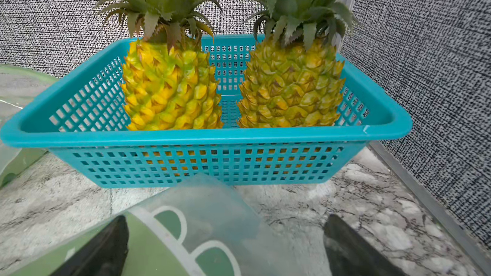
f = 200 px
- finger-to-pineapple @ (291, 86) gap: 129 millimetres
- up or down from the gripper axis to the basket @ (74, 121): Down
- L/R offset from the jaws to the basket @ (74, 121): Left by 179 millimetres
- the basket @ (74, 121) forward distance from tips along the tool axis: 141 millimetres
